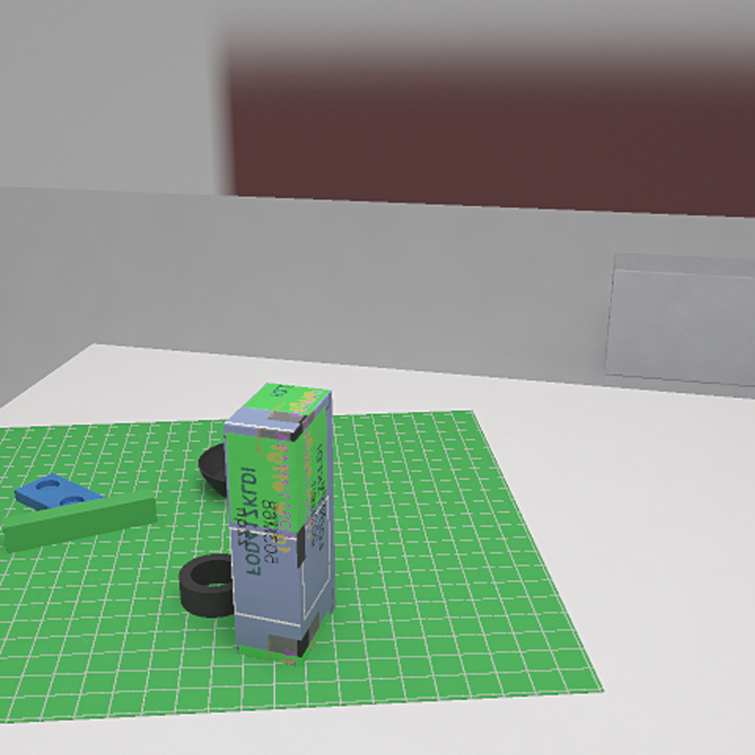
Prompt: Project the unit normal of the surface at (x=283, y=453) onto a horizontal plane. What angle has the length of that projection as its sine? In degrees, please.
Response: about 90 deg

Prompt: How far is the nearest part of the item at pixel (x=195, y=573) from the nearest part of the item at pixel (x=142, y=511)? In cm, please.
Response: about 9 cm

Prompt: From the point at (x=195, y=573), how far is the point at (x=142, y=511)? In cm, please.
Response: about 10 cm

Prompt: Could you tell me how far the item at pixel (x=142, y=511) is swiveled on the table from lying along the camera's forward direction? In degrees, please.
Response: about 65 deg

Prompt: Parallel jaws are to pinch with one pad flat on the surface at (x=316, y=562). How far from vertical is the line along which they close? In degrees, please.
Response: about 90 deg

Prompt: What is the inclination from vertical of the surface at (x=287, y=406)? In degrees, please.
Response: about 90 deg

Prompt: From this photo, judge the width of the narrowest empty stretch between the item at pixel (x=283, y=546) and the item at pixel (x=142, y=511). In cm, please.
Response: about 14 cm

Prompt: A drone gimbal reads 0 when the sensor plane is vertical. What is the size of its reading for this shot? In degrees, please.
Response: about 22 deg

